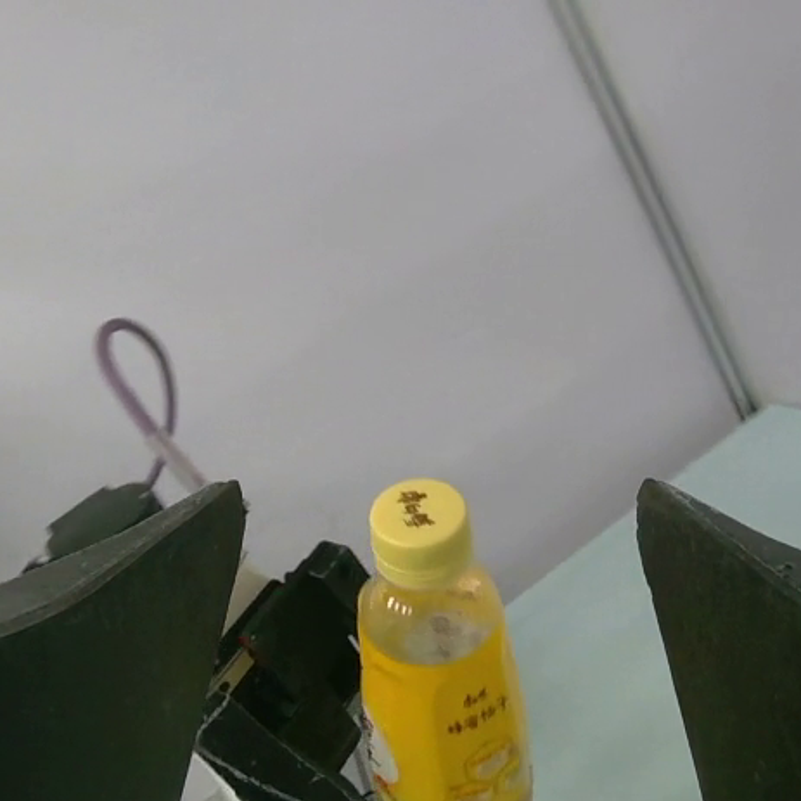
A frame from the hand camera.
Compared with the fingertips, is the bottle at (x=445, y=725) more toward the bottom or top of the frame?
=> bottom
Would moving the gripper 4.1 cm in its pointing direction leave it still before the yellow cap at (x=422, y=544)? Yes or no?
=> no
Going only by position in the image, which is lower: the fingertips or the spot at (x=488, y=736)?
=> the spot at (x=488, y=736)
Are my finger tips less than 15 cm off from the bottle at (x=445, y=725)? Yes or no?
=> yes
